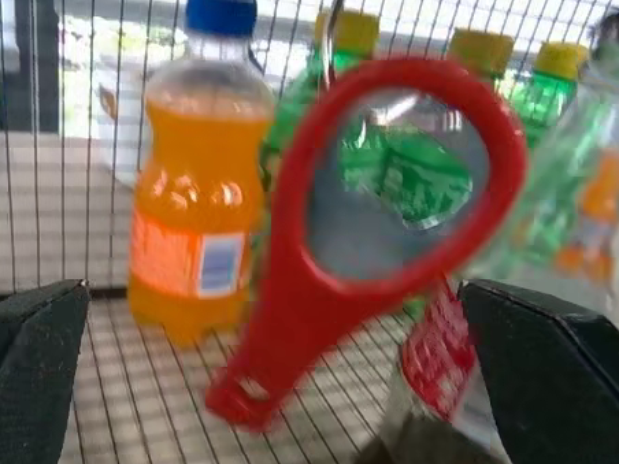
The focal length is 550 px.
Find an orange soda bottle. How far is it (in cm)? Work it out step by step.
Pixel: (197, 203)
Edge pixels: (147, 163), (258, 175)
Size in pixels = sqrt((258 - 147)^2 + (175 - 163)^2) = 112 px
True size: about 5.4 cm
Distance from the camera = focal length * true size / size in pixels = 550 * 5.4 / 112 = 26.5 cm
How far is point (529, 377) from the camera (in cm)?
8.1
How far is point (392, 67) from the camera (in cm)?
11.0
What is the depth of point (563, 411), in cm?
7.3
